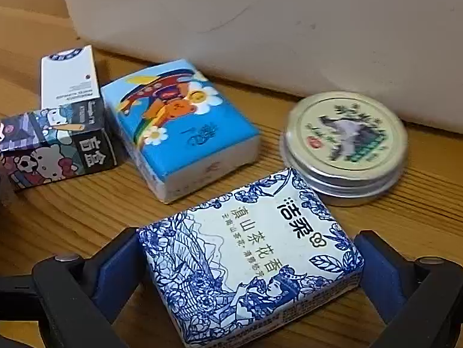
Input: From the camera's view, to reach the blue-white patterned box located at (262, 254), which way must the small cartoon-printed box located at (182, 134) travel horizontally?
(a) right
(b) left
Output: a
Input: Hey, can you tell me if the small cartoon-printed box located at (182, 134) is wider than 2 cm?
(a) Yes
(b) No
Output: a
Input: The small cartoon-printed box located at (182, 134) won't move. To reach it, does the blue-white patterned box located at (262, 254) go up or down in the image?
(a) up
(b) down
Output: a
